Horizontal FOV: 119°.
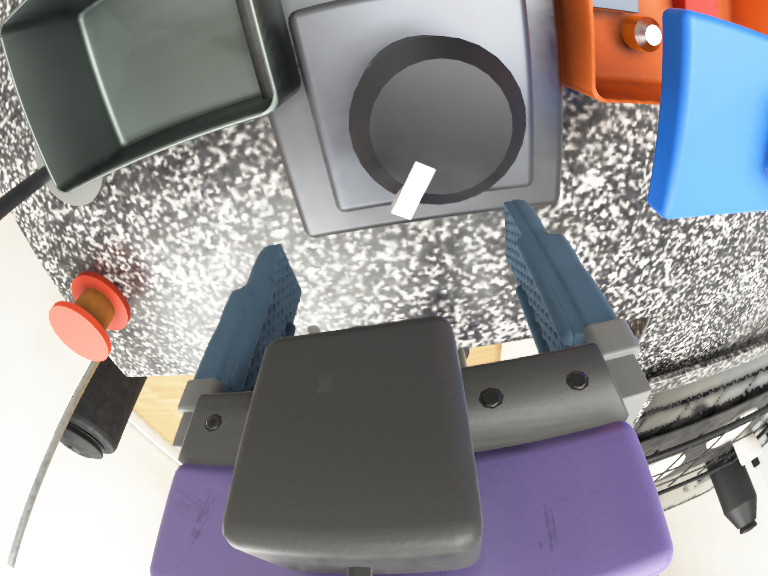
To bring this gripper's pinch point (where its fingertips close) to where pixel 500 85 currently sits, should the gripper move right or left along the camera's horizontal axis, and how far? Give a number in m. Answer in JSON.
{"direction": "right", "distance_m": 0.036}

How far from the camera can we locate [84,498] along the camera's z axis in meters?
1.684

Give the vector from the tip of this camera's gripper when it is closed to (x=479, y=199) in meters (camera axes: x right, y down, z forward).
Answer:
(0.064, -0.047, 0.097)

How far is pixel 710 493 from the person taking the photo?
157.7 cm

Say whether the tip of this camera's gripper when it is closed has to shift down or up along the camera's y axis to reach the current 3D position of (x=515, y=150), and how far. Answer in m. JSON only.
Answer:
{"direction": "up", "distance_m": 0.036}

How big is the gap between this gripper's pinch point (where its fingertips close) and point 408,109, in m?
0.060

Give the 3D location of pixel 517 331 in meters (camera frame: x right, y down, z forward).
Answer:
(0.149, 0.049, 0.391)

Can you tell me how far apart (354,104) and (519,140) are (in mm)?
64

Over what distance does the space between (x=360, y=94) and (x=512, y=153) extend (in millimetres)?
61

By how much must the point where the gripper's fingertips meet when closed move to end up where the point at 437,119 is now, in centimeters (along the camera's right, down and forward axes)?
(1.4, -4.2, -3.8)

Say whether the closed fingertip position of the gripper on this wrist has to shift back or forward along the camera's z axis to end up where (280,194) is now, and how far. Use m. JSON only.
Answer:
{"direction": "forward", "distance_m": 0.131}

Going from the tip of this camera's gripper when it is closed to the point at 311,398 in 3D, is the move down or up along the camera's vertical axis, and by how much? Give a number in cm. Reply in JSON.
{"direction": "down", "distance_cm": 3.2}

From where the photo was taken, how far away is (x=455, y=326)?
1.263 ft

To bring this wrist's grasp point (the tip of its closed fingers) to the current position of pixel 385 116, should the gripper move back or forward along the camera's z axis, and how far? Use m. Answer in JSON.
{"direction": "back", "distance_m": 0.039}

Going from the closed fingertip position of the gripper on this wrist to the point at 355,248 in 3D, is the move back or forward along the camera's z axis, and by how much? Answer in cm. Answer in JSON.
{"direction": "forward", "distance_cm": 16.5}

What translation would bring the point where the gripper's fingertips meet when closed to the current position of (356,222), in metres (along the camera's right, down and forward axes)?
(-0.025, -0.031, 0.109)

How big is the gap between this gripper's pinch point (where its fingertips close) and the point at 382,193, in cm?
5.9

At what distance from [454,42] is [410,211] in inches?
2.63

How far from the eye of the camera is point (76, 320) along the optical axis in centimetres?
30.0

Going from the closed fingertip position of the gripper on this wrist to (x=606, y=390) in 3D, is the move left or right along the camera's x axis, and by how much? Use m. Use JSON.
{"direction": "right", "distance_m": 0.038}
